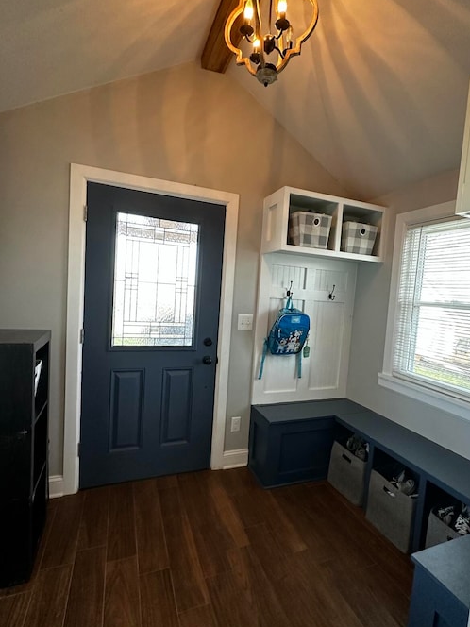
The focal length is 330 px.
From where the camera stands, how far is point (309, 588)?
155 cm

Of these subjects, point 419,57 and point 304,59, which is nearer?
point 419,57

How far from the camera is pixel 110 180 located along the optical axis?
214cm

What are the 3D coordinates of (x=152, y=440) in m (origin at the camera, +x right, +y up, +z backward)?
(-0.59, -0.92, -2.40)

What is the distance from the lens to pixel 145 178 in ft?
7.22

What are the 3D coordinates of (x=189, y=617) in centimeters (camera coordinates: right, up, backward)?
(-19, -132, -141)

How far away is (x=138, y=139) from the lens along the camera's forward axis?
218 cm

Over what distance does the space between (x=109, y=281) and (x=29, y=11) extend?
1310mm

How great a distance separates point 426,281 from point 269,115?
66.4 inches

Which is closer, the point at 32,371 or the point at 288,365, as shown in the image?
the point at 32,371

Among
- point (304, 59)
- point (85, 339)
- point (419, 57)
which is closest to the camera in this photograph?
point (419, 57)

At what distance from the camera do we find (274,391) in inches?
103

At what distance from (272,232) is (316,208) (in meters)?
0.43

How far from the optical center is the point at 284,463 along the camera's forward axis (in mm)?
2356

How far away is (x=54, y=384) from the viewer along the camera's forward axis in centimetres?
217

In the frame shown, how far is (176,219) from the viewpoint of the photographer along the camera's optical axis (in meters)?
2.32

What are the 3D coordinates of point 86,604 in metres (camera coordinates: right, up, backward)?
(-0.65, -1.28, -1.47)

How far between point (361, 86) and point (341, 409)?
2.20m

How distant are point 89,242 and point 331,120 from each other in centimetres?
179

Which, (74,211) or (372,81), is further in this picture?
(74,211)

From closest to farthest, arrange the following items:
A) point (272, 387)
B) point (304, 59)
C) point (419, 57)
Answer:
point (419, 57)
point (304, 59)
point (272, 387)

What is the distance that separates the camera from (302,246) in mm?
2233

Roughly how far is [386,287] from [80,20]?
7.80ft
